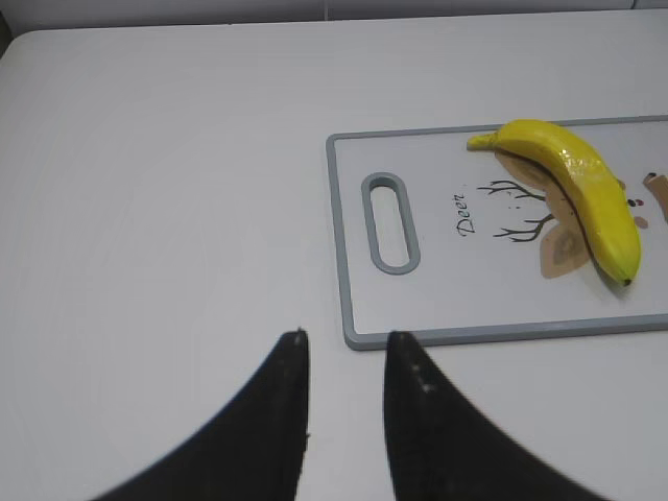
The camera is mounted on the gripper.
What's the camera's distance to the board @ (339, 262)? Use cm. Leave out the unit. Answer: 41.5
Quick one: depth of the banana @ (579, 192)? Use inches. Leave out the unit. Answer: 16.7
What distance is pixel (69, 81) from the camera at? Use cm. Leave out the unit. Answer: 58.2
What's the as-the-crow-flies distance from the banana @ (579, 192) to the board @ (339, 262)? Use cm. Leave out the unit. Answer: 20.6
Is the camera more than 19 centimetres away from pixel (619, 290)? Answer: yes
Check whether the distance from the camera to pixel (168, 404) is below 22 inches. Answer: yes
